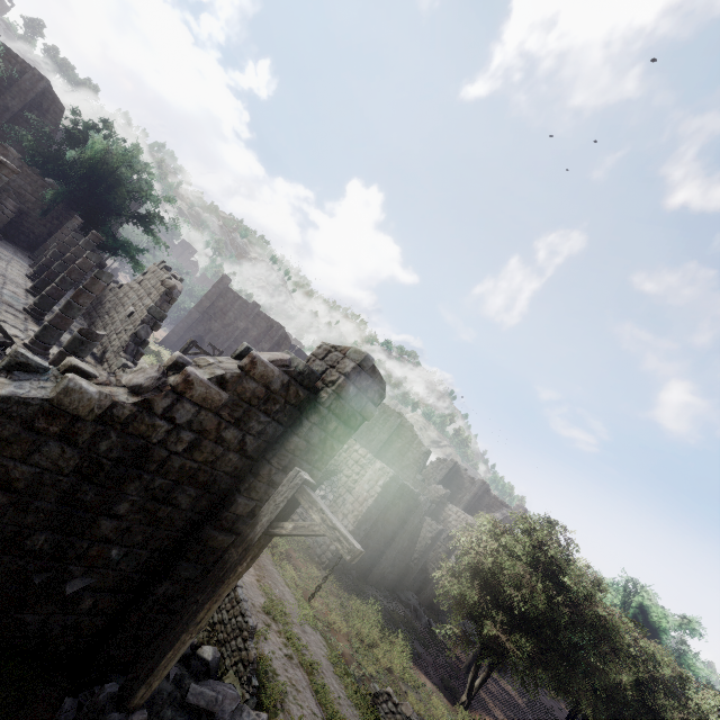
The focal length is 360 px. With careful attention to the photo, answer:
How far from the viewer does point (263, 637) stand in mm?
9859

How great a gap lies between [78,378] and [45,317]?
45.7 ft

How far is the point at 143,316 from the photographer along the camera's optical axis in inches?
595

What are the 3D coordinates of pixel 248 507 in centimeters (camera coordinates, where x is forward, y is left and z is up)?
(672, 209, -276)

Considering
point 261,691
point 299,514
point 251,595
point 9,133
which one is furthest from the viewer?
point 9,133

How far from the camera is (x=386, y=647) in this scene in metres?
14.6

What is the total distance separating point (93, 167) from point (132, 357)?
19.8m

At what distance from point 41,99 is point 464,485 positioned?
5865cm

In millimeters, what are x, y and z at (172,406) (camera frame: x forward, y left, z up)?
(5383, 2801, -698)

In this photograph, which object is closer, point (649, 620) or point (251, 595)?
point (251, 595)

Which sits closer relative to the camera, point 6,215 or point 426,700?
point 426,700

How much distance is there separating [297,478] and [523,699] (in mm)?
37379

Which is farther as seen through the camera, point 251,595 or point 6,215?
point 6,215

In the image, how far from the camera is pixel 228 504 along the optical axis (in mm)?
6508

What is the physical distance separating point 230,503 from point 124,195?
31.6m

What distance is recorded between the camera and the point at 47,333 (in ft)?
37.6

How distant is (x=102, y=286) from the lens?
1198 cm

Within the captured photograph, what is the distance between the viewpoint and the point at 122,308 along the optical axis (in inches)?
674

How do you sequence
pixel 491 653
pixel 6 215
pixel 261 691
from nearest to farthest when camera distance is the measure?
pixel 261 691 < pixel 491 653 < pixel 6 215

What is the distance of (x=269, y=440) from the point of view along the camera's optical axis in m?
6.80

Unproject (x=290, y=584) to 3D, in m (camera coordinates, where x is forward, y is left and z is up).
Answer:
(13.61, 2.62, -8.48)

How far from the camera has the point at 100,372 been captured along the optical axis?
522 centimetres

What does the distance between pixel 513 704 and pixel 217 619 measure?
2703 cm
